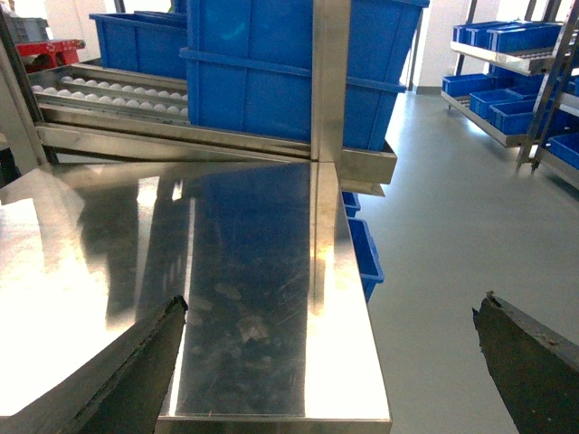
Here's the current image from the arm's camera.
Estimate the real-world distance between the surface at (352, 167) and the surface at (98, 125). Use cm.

56.4 centimetres

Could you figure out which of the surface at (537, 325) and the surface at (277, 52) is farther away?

the surface at (277, 52)

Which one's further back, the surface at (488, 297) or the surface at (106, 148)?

the surface at (106, 148)

